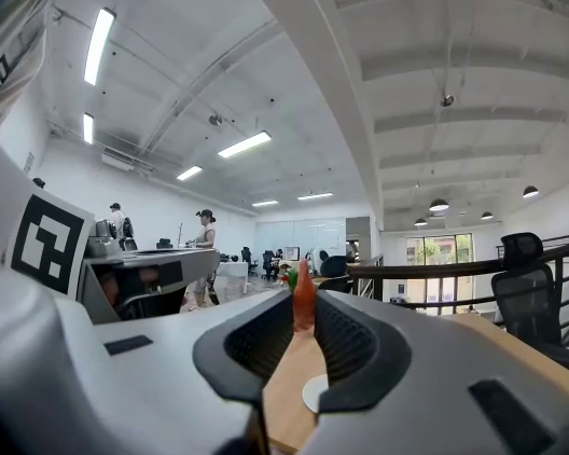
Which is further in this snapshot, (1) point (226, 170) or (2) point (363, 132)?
(1) point (226, 170)

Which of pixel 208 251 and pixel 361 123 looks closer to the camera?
pixel 208 251

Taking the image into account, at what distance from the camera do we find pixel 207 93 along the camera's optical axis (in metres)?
2.33

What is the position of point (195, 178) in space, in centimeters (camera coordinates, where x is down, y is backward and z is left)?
(-173.2, -551.4, 329.0)

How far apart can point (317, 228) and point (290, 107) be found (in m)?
4.57

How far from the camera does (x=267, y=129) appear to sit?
3395mm

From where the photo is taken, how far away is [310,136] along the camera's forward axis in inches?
138.14

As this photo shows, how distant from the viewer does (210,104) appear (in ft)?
8.55

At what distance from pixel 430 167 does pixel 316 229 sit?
180.88 inches

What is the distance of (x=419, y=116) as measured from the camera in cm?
227.5

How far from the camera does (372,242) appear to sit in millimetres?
5609

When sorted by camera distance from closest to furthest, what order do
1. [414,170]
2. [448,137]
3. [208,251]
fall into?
[208,251], [448,137], [414,170]

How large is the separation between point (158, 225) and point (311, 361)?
20.569ft

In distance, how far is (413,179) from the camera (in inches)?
177.82

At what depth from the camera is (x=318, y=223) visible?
6.40m

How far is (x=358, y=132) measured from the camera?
4.046 ft

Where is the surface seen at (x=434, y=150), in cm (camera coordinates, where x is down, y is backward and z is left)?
(-202.0, -301.4, -400.9)

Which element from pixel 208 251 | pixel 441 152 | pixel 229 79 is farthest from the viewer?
pixel 441 152

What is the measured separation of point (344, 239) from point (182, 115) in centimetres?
627.8

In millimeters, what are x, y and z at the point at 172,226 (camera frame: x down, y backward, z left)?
(40, -5300, 3952)

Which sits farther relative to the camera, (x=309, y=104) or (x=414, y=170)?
(x=414, y=170)

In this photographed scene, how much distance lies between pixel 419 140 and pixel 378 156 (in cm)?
121.7

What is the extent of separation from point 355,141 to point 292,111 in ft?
6.96
